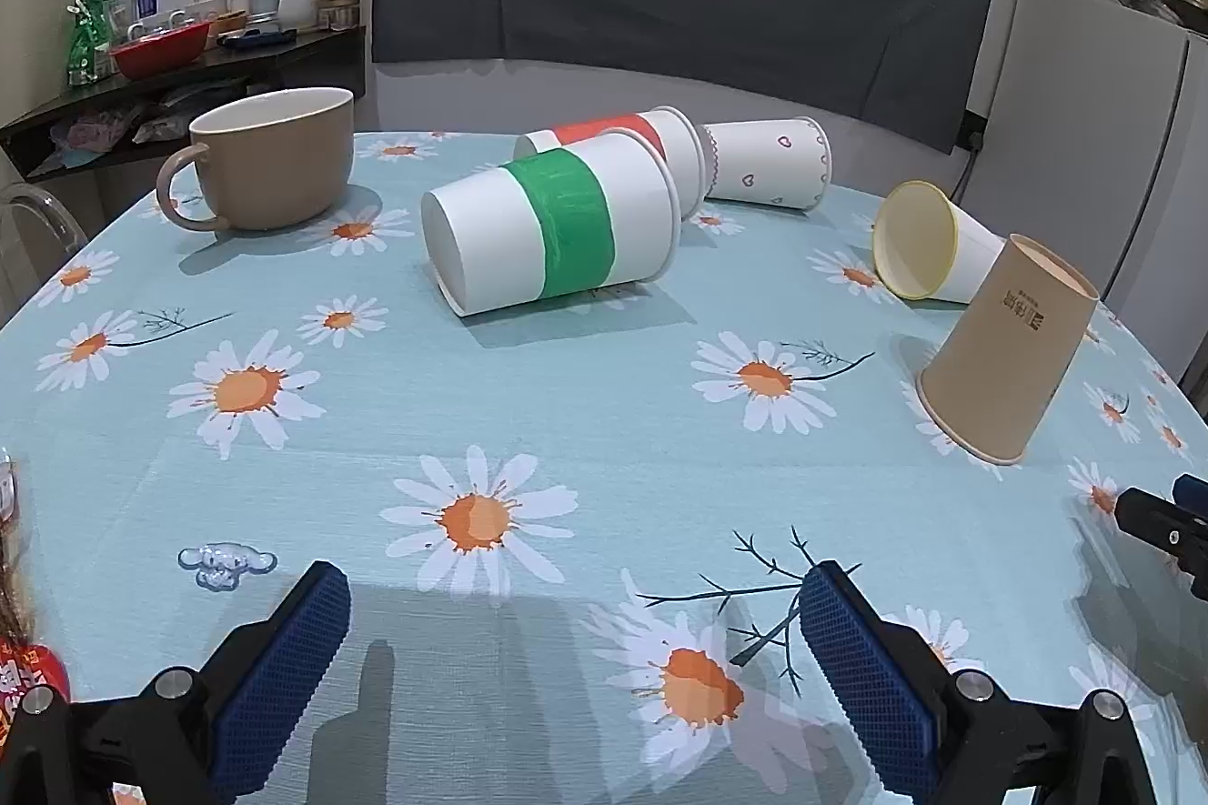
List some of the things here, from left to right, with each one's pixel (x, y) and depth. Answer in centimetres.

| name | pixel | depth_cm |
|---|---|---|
| brown mug | [279, 158] | 24.5 |
| yellow rimmed paper cup | [603, 209] | 20.9 |
| white red paper cup | [684, 145] | 28.3 |
| white red paper cup | [787, 162] | 34.8 |
| yellow rimmed paper cup | [925, 246] | 29.2 |
| brown paper cup | [993, 380] | 19.0 |

